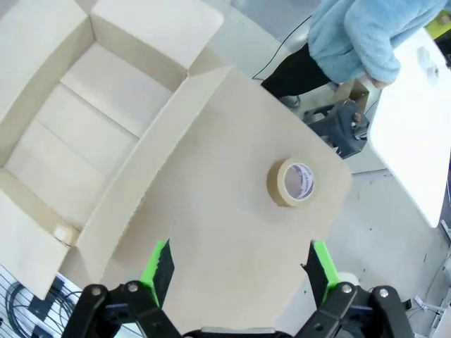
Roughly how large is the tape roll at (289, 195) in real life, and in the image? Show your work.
Actual size ≈ 10.3 cm
Edges: (291, 158), (291, 206)
Apparent size = 206 − 158 = 48 px
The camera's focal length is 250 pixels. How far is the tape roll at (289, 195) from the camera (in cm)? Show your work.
Depth = focal length × actual size / apparent size = 250 × 10.3 / 48 = 53.6 cm
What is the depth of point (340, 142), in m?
1.314
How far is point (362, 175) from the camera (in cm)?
101.4
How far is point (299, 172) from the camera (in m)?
0.570
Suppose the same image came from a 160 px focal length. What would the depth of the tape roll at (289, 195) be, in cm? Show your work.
Depth = focal length × actual size / apparent size = 160 × 10.3 / 48 = 34.3 cm
